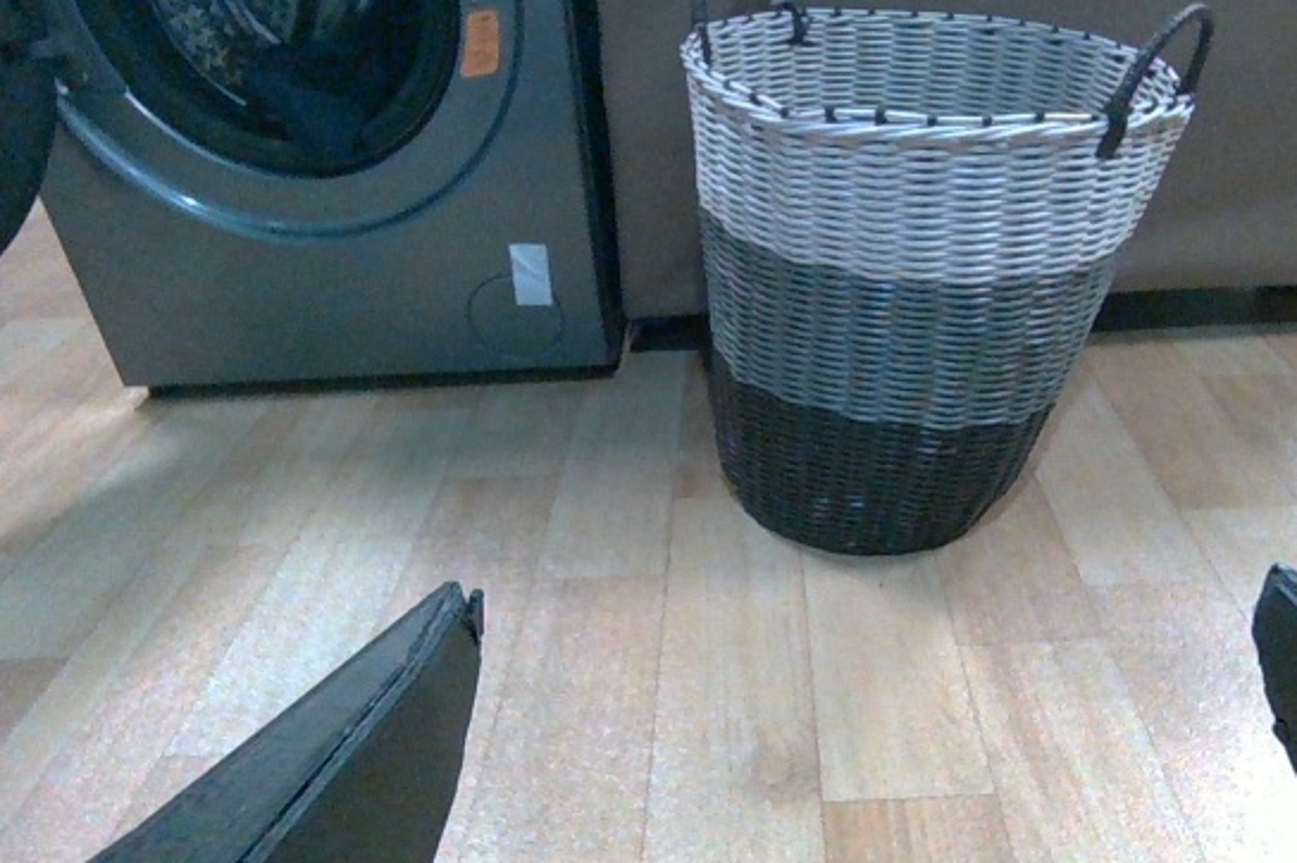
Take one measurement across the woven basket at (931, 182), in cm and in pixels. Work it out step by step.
Physical span ≈ 51.6 cm
Opposite edges: (870, 551), (951, 16)
Apparent span = √((951 - 870)² + (551 - 16)²) = 541 px
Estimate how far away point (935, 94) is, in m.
0.94
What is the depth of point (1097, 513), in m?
0.92
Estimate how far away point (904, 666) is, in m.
0.77
